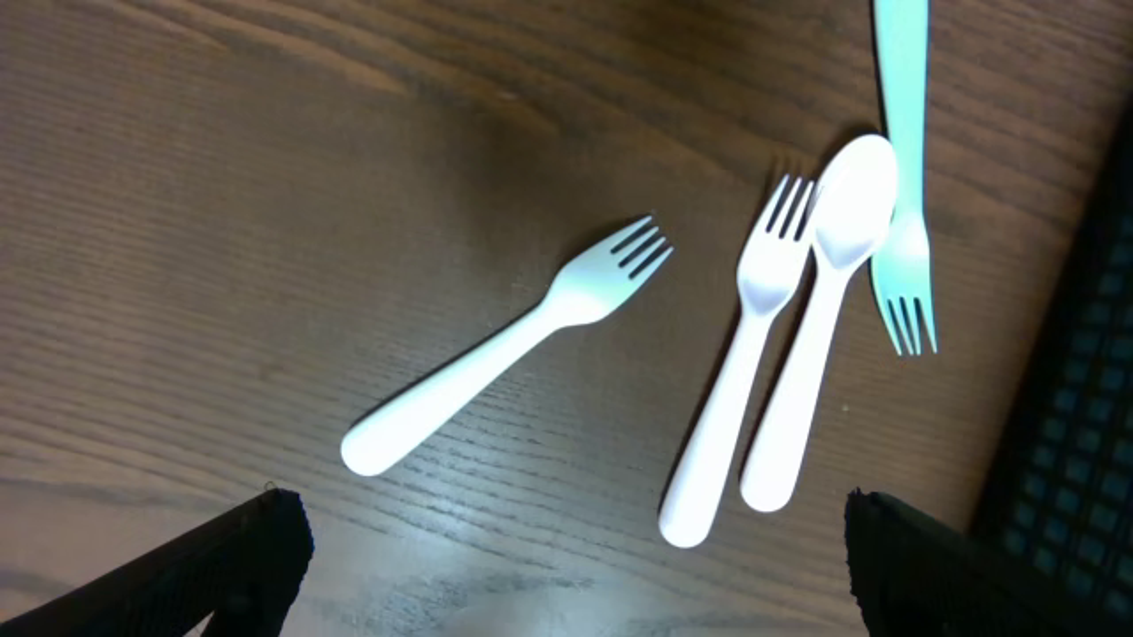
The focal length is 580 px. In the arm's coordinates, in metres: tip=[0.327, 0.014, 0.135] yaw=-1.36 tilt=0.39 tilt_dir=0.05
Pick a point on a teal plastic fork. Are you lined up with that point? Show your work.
Teal plastic fork: pixel (898, 266)
Spot straight below the gripper: (544, 376)
Error right in the picture ≈ 0.148 m
Error up in the picture ≈ 0.047 m
Picture right, in the arm's axes = (cos(yaw), sin(yaw)) = (cos(-1.36), sin(-1.36)) = (0.209, -0.978)
Picture up, in the arm's axes = (-sin(yaw), cos(yaw)) = (0.978, 0.209)
Move = error right × picture right + error up × picture up = 0.148 × (0.209, -0.978) + 0.047 × (0.978, 0.209) = (0.077, -0.135) m
Target = tip + move = (0.327, 0.014) + (0.077, -0.135) = (0.404, -0.121) m
Length of the move = √(0.077² + (-0.135)²) = 0.155 m
Lined up (within 0.02 m)? 0.155 ≥ 0.02, so no
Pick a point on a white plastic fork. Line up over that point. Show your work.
White plastic fork: pixel (772, 259)
Spot straight below the gripper: (544, 376)
Error right in the picture ≈ 0.093 m
Error up in the picture ≈ 0.050 m
Picture right, in the arm's axes = (cos(yaw), sin(yaw)) = (cos(-1.36), sin(-1.36)) = (0.209, -0.978)
Picture up, in the arm's axes = (-sin(yaw), cos(yaw)) = (0.978, 0.209)
Move = error right × picture right + error up × picture up = 0.093 × (0.209, -0.978) + 0.050 × (0.978, 0.209) = (0.068, -0.081) m
Target = tip + move = (0.327, 0.014) + (0.068, -0.081) = (0.395, -0.067) m
Length of the move = √(0.068² + (-0.081)²) = 0.106 m
Lined up before the move (within 0.02 m)? 0.106 ≥ 0.02, so no
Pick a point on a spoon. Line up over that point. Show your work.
Spoon: pixel (855, 188)
Spot straight below the gripper: (544, 376)
Error right in the picture ≈ 0.125 m
Error up in the picture ≈ 0.079 m
Picture right, in the arm's axes = (cos(yaw), sin(yaw)) = (cos(-1.36), sin(-1.36)) = (0.209, -0.978)
Picture up, in the arm's axes = (-sin(yaw), cos(yaw)) = (0.978, 0.209)
Move = error right × picture right + error up × picture up = 0.125 × (0.209, -0.978) + 0.079 × (0.978, 0.209) = (0.103, -0.106) m
Target = tip + move = (0.327, 0.014) + (0.103, -0.106) = (0.430, -0.092) m
Length of the move = √(0.103² + (-0.106)²) = 0.148 m
Lined up before the move (within 0.02 m)? 0.148 ≥ 0.02, so no
